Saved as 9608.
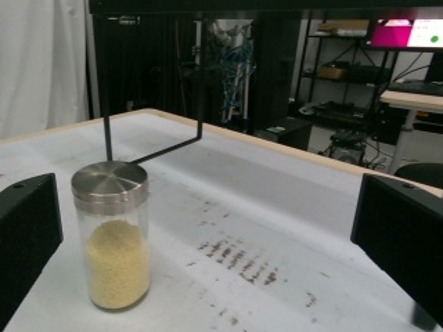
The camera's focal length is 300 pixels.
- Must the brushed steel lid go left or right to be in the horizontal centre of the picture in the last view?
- right
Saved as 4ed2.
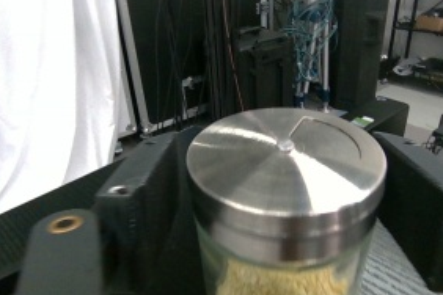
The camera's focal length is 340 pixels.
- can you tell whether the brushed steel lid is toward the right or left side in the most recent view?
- right
